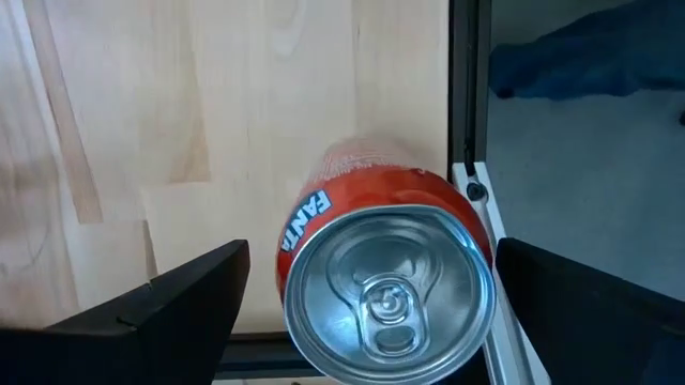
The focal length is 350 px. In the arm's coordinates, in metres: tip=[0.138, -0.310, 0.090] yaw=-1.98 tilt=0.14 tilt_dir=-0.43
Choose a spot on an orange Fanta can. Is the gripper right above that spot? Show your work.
Orange Fanta can: pixel (386, 289)
Spot straight below the gripper: (376, 255)
Gap right in the picture: about 0.000 m
Gap up in the picture: about -0.001 m
Picture right, in the arm's axes = (cos(yaw), sin(yaw)) = (cos(-1.98), sin(-1.98)) = (-0.398, -0.917)
Picture up, in the arm's axes = (-sin(yaw), cos(yaw)) = (0.917, -0.398)
Move = gap right * picture right + gap up * picture up = 0.000 * (-0.398, -0.917) + (-0.001) * (0.917, -0.398) = (-0.001, 0.000) m
Goal = tip + move = (0.138, -0.310) + (-0.001, 0.000) = (0.137, -0.310) m
Length of the move = sqrt((-0.001)^2 + 0.000^2) = 0.001 m
Lined up (within 0.02 m)? 0.001 < 0.02, so yes
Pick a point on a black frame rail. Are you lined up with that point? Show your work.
Black frame rail: pixel (467, 96)
Spot straight below the gripper: (376, 255)
Gap right in the picture: about 0.059 m
Gap up in the picture: about 0.056 m
Picture right, in the arm's axes = (cos(yaw), sin(yaw)) = (cos(-1.98), sin(-1.98)) = (-0.398, -0.917)
Picture up, in the arm's axes = (-sin(yaw), cos(yaw)) = (0.917, -0.398)
Move = gap right * picture right + gap up * picture up = 0.059 * (-0.398, -0.917) + 0.056 * (0.917, -0.398) = (0.028, -0.076) m
Goal = tip + move = (0.138, -0.310) + (0.028, -0.076) = (0.166, -0.386) m
Length of the move = sqrt(0.028^2 + (-0.076)^2) = 0.081 m
Lined up (within 0.02 m)? 0.081 >= 0.02, so no
